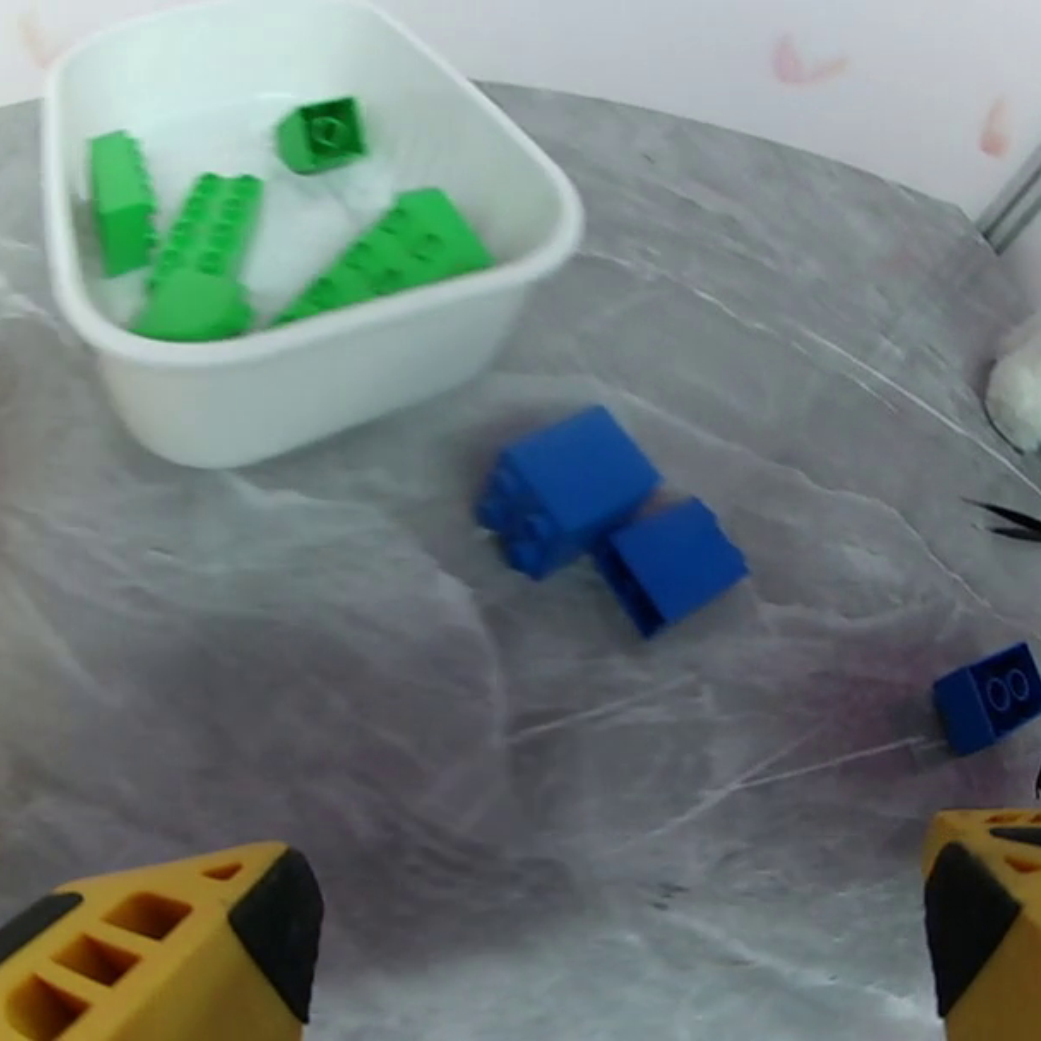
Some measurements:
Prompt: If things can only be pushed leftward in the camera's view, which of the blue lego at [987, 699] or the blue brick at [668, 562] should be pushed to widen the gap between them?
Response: The blue brick.

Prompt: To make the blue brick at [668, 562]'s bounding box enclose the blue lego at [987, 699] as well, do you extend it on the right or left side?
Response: Right.

